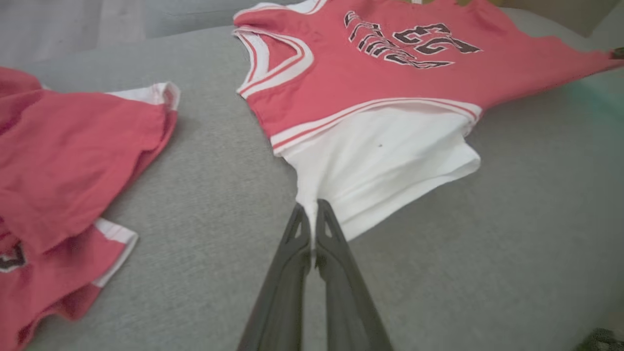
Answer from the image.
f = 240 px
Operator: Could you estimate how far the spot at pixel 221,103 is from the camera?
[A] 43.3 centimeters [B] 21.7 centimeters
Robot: [B]
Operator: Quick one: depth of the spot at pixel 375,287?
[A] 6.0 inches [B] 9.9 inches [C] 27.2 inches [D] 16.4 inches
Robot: [A]
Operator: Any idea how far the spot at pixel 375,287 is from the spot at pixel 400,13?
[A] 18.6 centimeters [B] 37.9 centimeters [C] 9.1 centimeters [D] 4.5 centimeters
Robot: [B]
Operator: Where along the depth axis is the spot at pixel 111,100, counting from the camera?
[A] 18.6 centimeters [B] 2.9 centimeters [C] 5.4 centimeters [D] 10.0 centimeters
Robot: [A]
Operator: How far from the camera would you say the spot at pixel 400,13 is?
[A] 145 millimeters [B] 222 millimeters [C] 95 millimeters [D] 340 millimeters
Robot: [D]
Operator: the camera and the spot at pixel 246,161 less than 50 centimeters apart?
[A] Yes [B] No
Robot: [A]
